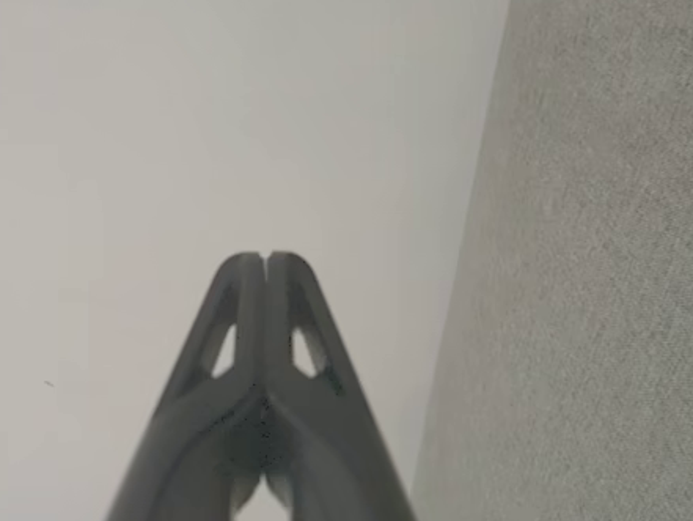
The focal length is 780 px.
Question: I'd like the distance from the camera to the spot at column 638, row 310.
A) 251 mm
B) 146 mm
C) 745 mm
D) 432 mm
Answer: A)

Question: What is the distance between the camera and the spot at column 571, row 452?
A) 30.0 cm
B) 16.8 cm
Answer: A)

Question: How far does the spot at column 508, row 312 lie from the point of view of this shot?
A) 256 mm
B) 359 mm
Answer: B)

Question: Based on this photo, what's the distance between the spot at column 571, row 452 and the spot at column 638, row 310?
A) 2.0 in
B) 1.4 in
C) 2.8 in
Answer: C)

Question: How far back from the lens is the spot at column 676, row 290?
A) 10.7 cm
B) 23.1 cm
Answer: B)

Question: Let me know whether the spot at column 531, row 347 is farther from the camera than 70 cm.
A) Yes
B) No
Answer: B)

